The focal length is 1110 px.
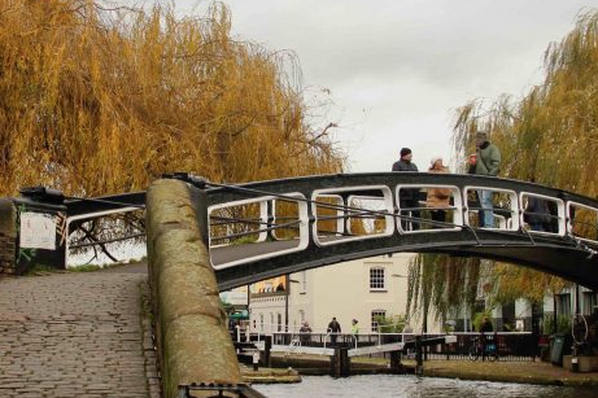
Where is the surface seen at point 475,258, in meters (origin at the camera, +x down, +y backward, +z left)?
(1.40, -26.23, -4.10)

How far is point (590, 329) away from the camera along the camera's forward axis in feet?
91.1

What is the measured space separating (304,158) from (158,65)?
3.56m

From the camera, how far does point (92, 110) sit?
1709 cm

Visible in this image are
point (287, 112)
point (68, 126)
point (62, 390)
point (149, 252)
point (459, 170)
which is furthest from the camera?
point (459, 170)

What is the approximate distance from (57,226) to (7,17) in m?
3.82

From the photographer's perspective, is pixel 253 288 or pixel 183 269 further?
pixel 253 288

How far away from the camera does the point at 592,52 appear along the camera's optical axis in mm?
24076

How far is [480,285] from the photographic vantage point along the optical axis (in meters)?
27.8

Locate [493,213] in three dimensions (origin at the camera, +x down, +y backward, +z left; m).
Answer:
(0.25, -19.78, -3.40)

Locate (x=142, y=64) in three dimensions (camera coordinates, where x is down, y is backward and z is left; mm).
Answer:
(-2264, -18619, 2635)

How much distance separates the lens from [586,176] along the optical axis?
2226cm

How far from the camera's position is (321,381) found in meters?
32.4

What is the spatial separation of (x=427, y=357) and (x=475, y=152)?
60.1ft

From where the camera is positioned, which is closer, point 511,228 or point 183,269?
point 183,269

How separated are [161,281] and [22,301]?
303cm

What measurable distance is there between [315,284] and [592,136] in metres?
35.9

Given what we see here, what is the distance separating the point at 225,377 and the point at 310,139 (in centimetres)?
1492

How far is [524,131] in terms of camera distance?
23.9 metres

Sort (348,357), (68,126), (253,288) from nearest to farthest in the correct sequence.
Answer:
(68,126) < (348,357) < (253,288)

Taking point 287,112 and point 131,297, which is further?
point 287,112

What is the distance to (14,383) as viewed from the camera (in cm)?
797

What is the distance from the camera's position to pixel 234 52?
20.9 m
